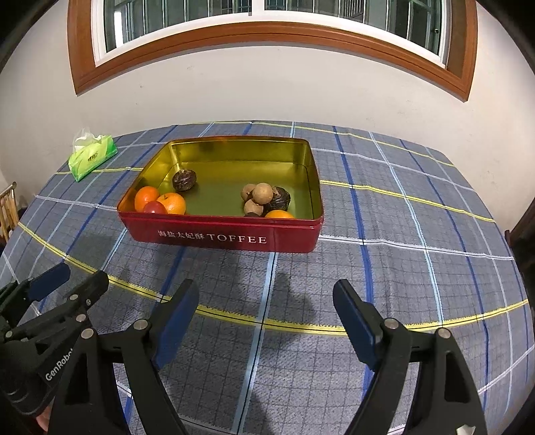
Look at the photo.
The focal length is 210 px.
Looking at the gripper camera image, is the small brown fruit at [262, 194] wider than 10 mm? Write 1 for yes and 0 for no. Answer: 1
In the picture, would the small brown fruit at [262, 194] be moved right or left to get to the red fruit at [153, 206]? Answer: left
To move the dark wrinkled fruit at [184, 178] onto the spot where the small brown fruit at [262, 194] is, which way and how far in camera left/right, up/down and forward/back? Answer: 116 mm to the right, 35 mm down, 55 mm back
